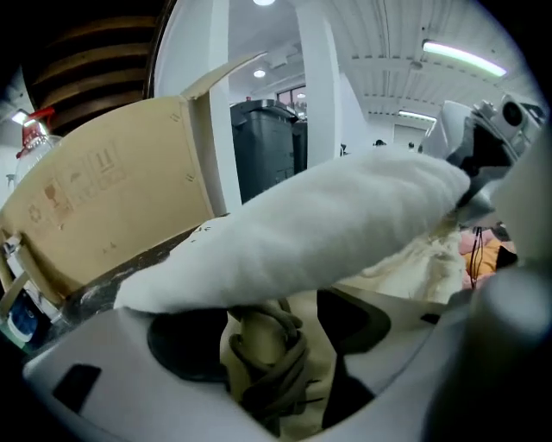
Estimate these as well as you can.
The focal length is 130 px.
The distance from the camera to the spot at pixel (162, 164) is 18.5 cm.
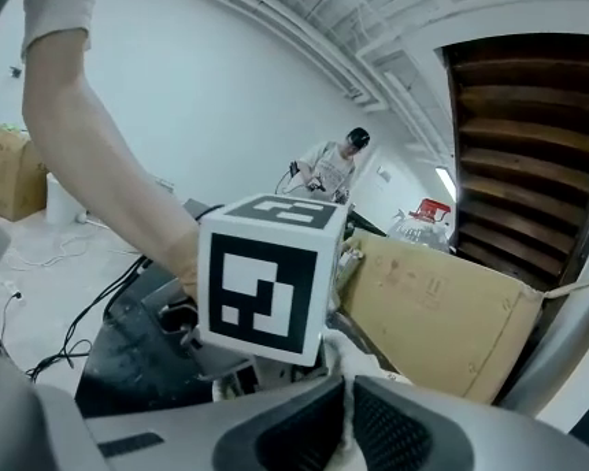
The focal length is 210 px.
The distance from the camera to the spot at pixel (491, 199) is 138.6 cm.
